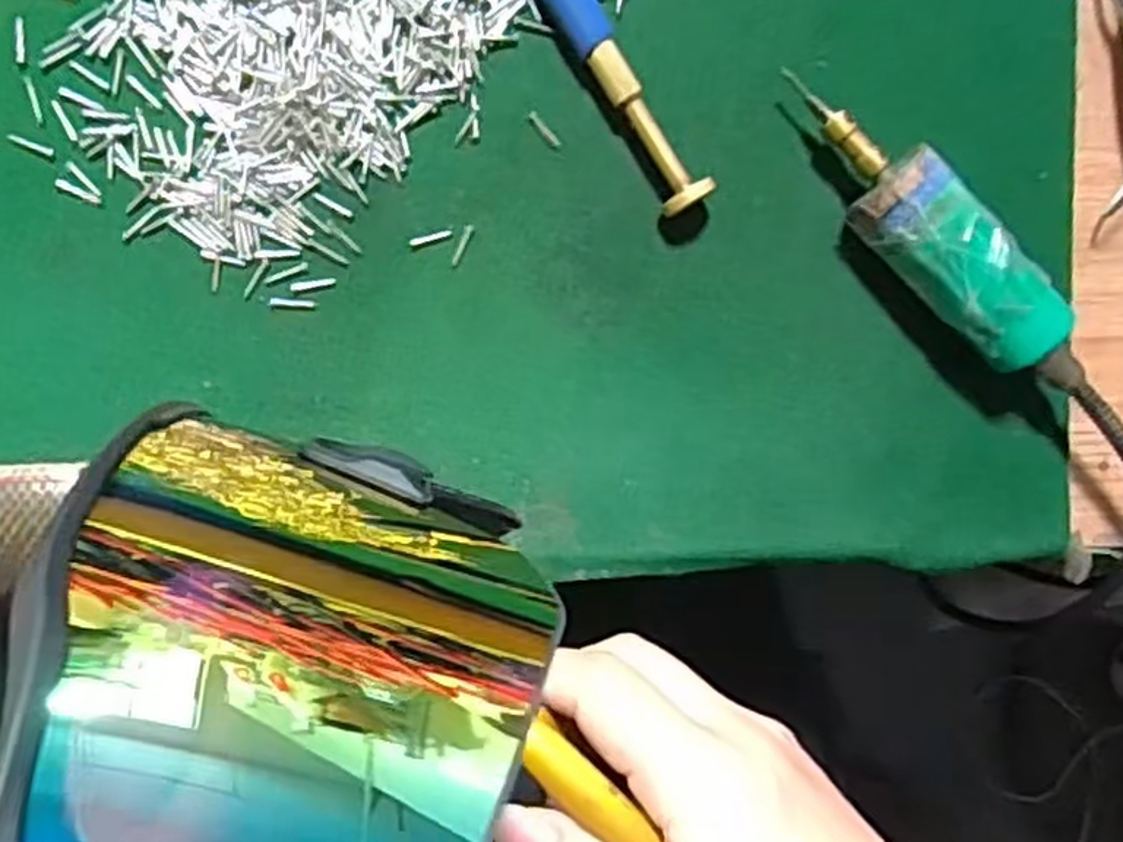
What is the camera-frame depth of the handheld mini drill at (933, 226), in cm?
27.3
